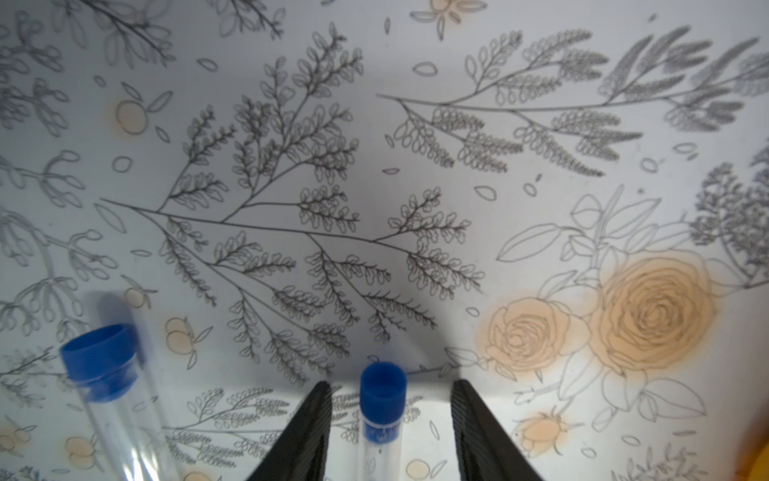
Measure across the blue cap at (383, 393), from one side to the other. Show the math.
Physical size ≈ 1.4 cm
Edge pixels: (360, 392), (405, 394)
Size in pixels = √((405 - 360)² + (394 - 392)²) = 45 px
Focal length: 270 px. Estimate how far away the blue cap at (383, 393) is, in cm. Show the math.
Distance from the camera = focal length · physical size / size in pixels = 270 · 1.4 / 45 = 8.4 cm
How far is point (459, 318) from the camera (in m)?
0.09
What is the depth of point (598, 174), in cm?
8.0
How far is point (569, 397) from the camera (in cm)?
9.7
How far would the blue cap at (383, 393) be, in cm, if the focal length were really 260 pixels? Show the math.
Distance from the camera = focal length · physical size / size in pixels = 260 · 1.4 / 45 = 8.1 cm
